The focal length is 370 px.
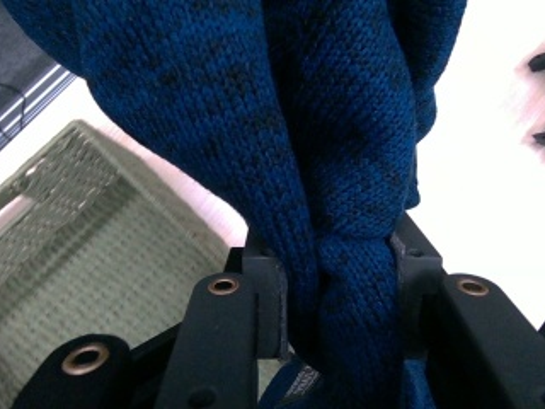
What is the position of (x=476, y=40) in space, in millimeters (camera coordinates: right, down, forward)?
(251, -203, 439)

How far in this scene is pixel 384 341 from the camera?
72mm

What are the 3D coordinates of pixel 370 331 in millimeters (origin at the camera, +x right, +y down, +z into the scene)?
(19, 25, 72)

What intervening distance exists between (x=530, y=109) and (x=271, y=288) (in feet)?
1.56

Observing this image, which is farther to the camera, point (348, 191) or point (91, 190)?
point (91, 190)

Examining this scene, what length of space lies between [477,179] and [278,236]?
16.07 inches

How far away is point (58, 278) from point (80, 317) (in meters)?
0.05

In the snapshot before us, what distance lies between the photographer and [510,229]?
1.294 ft

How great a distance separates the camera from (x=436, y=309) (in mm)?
69

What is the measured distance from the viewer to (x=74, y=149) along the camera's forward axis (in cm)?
35.3

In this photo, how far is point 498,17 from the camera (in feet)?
1.45

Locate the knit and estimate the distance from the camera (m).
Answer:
(341,171), 0.074 m

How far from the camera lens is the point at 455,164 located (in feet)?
1.35

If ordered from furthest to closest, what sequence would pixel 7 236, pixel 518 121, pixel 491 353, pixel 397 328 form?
1. pixel 518 121
2. pixel 7 236
3. pixel 397 328
4. pixel 491 353

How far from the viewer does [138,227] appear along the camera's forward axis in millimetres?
427

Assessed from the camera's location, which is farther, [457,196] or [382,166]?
[457,196]

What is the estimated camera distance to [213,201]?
431 mm
